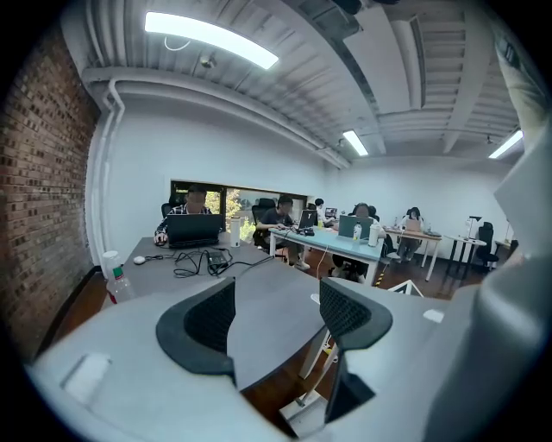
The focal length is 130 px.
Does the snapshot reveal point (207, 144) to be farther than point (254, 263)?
Yes

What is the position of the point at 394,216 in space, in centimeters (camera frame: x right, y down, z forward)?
(307.0, -2.6, 272.0)

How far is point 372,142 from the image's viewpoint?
2.57 metres

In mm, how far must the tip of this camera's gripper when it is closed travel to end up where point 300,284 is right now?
445

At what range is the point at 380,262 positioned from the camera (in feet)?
7.06

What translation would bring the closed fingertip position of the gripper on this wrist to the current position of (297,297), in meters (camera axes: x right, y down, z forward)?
(0.063, 0.228, 0.298)

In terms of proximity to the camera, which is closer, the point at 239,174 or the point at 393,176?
the point at 239,174

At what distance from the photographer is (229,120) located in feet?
6.32

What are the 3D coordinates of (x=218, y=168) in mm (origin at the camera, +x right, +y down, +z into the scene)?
(-1019, -839, 2046)

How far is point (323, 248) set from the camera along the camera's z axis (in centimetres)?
107.8

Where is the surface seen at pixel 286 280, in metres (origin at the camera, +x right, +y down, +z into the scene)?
(0.038, 0.267, 0.507)

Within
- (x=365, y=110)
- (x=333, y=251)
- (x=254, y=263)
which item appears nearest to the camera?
(x=254, y=263)

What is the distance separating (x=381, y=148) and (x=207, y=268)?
390.6 cm

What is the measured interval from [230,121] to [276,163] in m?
1.29

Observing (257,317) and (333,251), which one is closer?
(257,317)

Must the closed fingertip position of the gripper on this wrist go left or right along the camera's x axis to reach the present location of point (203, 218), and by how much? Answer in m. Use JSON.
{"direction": "left", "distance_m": 0.490}

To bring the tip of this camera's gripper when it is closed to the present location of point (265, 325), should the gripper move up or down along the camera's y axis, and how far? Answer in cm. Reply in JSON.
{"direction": "down", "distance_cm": 23.4}

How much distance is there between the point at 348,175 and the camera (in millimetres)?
3629

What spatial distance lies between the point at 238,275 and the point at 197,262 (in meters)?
0.25

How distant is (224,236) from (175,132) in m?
1.85

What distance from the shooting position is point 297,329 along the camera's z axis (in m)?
0.28

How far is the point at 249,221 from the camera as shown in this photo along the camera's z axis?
9.022 ft

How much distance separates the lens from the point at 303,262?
1896mm

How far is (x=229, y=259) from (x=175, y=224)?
0.40 metres

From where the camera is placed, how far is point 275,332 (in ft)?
0.86

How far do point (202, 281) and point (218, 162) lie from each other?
2.11 metres

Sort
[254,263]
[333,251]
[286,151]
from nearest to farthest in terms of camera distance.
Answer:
[254,263], [333,251], [286,151]
